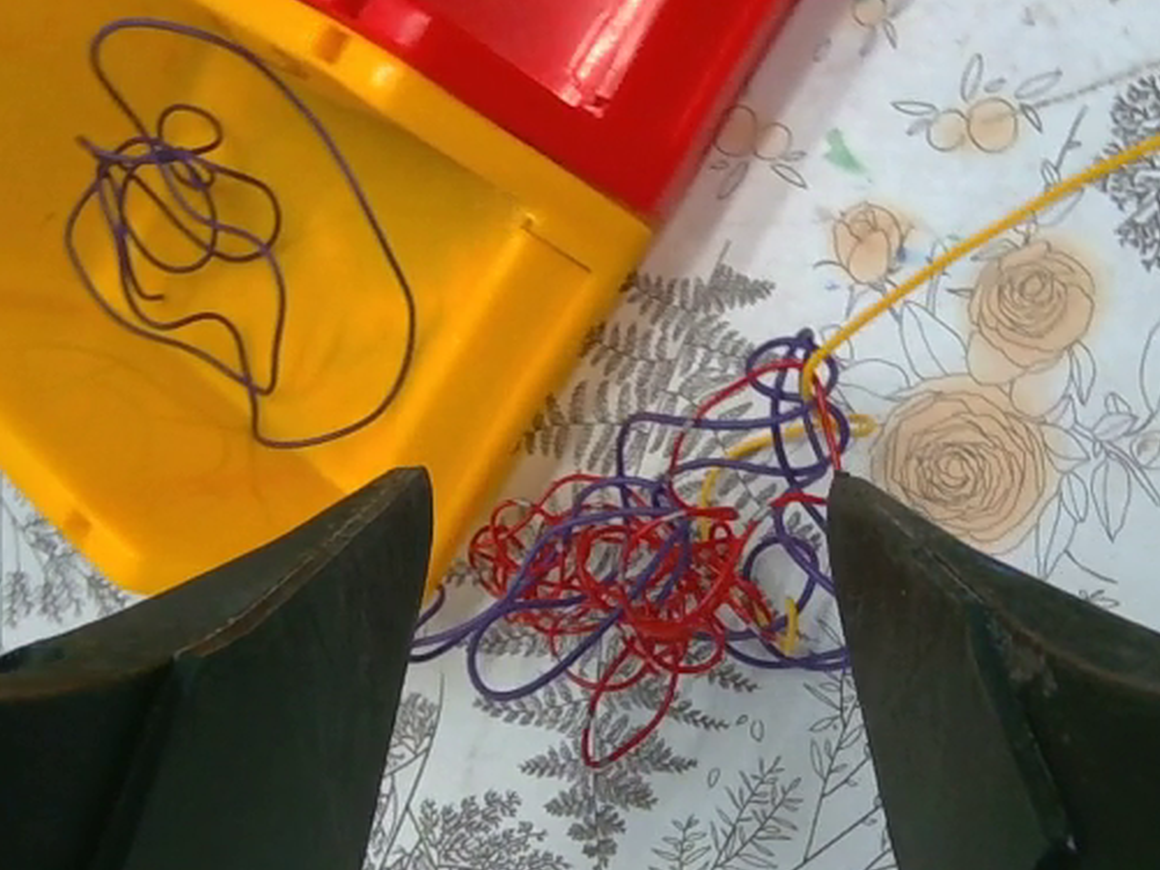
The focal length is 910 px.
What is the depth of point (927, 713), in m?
0.102
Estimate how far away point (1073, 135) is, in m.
0.205
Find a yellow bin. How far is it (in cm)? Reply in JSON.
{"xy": [128, 440], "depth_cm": 21.7}
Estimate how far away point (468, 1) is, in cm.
25.2
